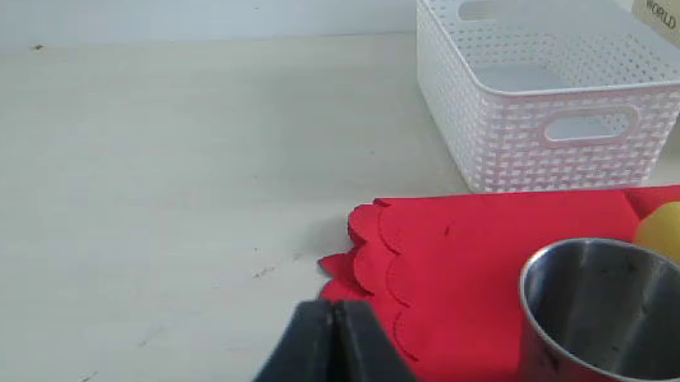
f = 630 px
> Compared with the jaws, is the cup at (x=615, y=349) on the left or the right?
right
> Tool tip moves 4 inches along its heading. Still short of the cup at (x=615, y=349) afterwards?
yes
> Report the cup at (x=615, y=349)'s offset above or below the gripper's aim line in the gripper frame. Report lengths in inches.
4.2 inches down
